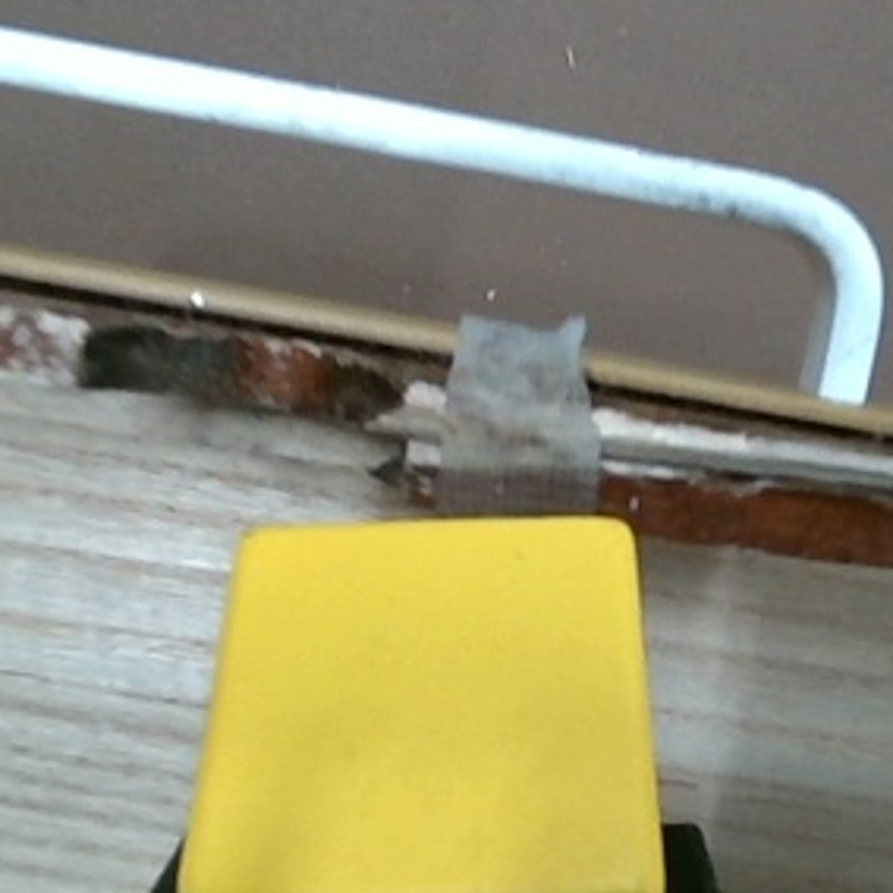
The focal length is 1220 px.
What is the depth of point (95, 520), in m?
0.214
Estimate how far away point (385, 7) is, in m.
0.309
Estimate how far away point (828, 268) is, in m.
0.180
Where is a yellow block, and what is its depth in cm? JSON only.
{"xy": [422, 859], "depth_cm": 12.7}
